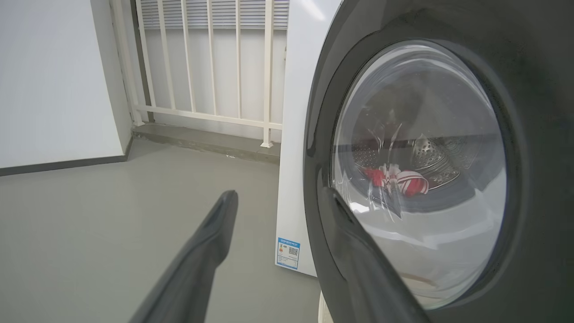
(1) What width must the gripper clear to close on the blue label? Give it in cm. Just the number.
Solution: 6.4
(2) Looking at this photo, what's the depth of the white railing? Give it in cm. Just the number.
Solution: 120.0
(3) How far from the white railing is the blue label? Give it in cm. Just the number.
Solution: 105.3
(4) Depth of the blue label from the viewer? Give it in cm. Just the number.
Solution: 58.9
